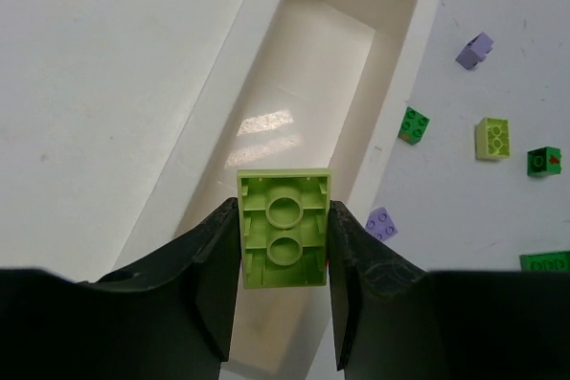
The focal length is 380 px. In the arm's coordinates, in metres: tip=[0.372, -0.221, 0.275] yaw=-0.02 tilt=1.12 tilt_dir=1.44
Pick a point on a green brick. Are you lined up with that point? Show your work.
Green brick: at (284, 203)
Spot straight below the gripper: (285, 208)
Gap right in the picture ≈ -0.003 m
Gap up in the picture ≈ 0.000 m
Picture right, in the arm's axes = (cos(yaw), sin(yaw)) = (cos(-0.02), sin(-0.02)) = (1.000, -0.020)
Picture up, in the arm's axes = (-sin(yaw), cos(yaw)) = (0.020, 1.000)
Move = gap right × picture right + gap up × picture up = -0.003 × (1.000, -0.020) + 0.000 × (0.020, 1.000) = (-0.003, 0.000) m
Target = tip + move = (0.372, -0.221) + (-0.003, 0.000) = (0.369, -0.221) m
Length of the move = √((-0.003)² + 0.000²) = 0.003 m
Lined up (within 0.02 m)? 0.003 < 0.02, so yes
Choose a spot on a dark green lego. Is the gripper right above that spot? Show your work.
Dark green lego: at (543, 160)
Spot straight below the gripper: (285, 208)
Gap right in the picture ≈ 0.359 m
Gap up in the picture ≈ 0.092 m
Picture right, in the arm's axes = (cos(yaw), sin(yaw)) = (cos(-0.02), sin(-0.02)) = (1.000, -0.020)
Picture up, in the arm's axes = (-sin(yaw), cos(yaw)) = (0.020, 1.000)
Move = gap right × picture right + gap up × picture up = 0.359 × (1.000, -0.020) + 0.092 × (0.020, 1.000) = (0.361, 0.085) m
Target = tip + move = (0.372, -0.221) + (0.361, 0.085) = (0.733, -0.136) m
Length of the move = √(0.361² + 0.085²) = 0.371 m
Lined up (within 0.02 m)? 0.371 ≥ 0.02, so no
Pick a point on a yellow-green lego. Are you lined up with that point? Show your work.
Yellow-green lego: at (492, 143)
Spot straight below the gripper: (285, 208)
Gap right in the picture ≈ 0.293 m
Gap up in the picture ≈ 0.111 m
Picture right, in the arm's axes = (cos(yaw), sin(yaw)) = (cos(-0.02), sin(-0.02)) = (1.000, -0.020)
Picture up, in the arm's axes = (-sin(yaw), cos(yaw)) = (0.020, 1.000)
Move = gap right × picture right + gap up × picture up = 0.293 × (1.000, -0.020) + 0.111 × (0.020, 1.000) = (0.295, 0.105) m
Target = tip + move = (0.372, -0.221) + (0.295, 0.105) = (0.667, -0.116) m
Length of the move = √(0.295² + 0.105²) = 0.313 m
Lined up (within 0.02 m)? 0.313 ≥ 0.02, so no
